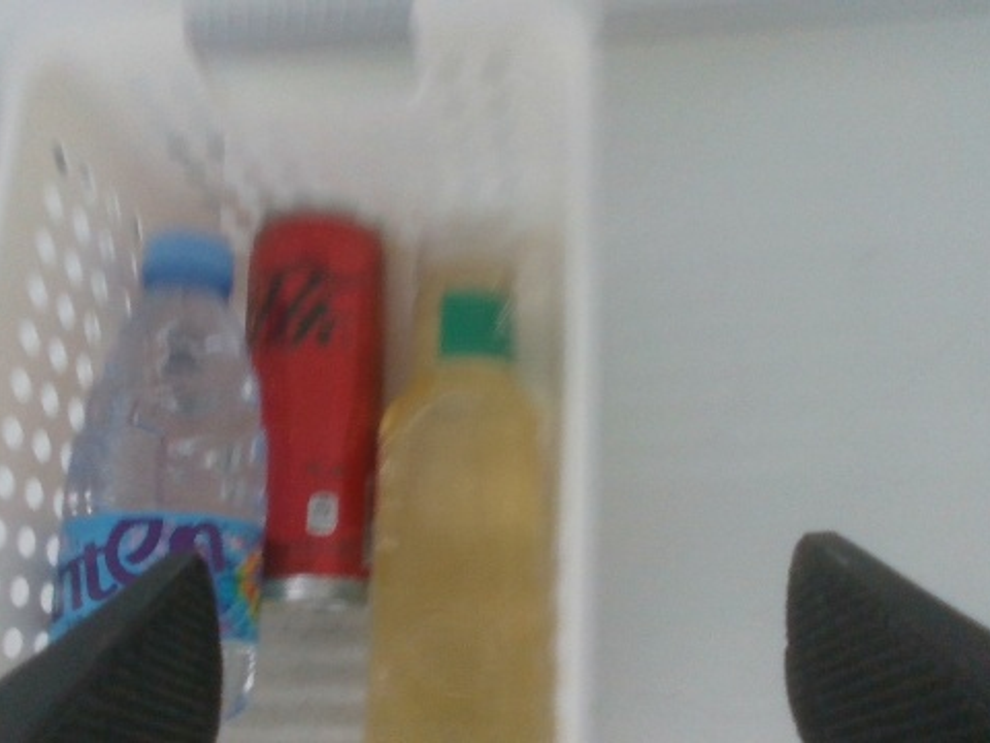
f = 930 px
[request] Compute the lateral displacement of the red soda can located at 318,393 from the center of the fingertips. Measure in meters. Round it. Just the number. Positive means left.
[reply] 0.06
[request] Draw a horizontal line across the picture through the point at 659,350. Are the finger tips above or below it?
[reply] below
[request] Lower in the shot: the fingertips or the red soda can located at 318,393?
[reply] the fingertips
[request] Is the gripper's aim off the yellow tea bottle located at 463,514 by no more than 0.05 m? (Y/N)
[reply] N
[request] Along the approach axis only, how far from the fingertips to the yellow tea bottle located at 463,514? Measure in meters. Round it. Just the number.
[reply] 0.15
